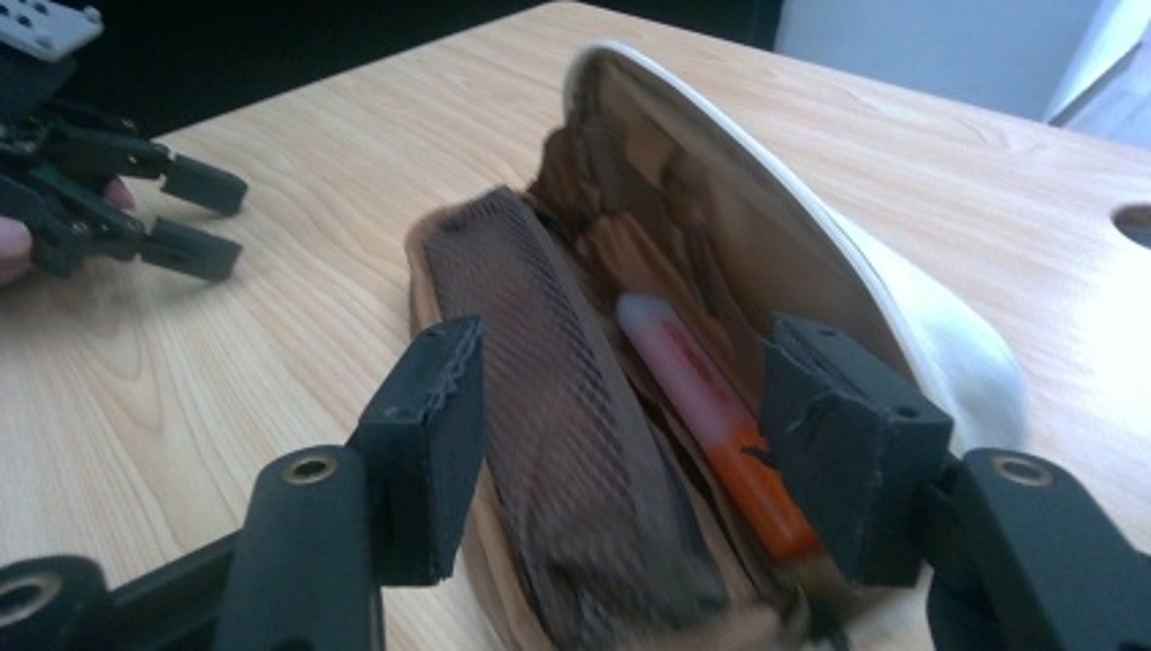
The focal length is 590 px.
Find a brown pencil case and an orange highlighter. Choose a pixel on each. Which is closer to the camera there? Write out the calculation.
Brown pencil case: pixel (617, 562), depth ≈ 14.4 cm
Orange highlighter: pixel (712, 413), depth ≈ 20.4 cm
Comparison: 14.4 < 20.4
Closer to the camera: brown pencil case
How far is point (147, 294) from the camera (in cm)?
31.0
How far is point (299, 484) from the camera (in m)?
0.063
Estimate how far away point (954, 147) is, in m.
0.368
